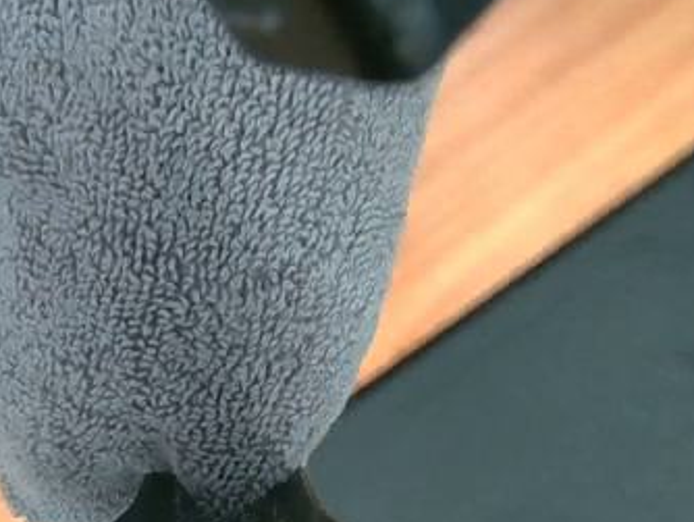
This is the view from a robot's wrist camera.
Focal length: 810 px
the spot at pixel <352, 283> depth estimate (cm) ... 11
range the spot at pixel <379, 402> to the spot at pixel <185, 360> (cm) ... 9
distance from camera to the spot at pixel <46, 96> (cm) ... 9
